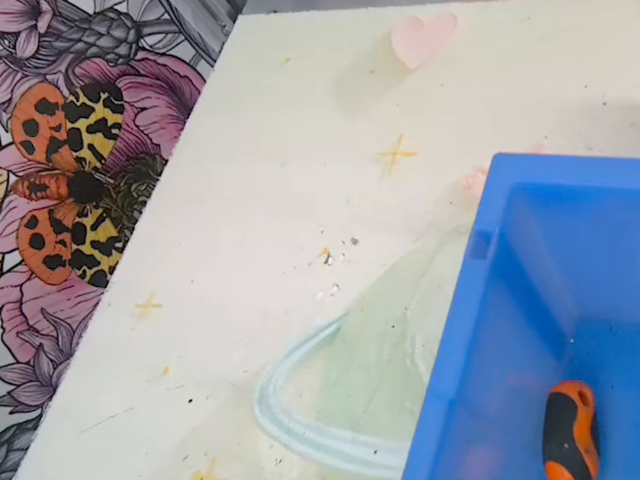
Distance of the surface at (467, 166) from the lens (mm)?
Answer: Approximately 354 millimeters.
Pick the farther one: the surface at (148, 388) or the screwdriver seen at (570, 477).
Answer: The surface at (148, 388) is further.
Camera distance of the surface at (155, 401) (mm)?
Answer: Somewhere near 409 millimeters.
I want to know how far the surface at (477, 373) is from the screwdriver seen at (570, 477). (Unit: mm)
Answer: roughly 73 millimeters
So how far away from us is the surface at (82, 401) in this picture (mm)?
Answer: Maybe 443 millimeters.
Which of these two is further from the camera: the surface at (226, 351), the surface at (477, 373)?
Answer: The surface at (226, 351), by depth.
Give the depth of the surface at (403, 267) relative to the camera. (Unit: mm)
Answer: Somewhere near 348 millimeters.
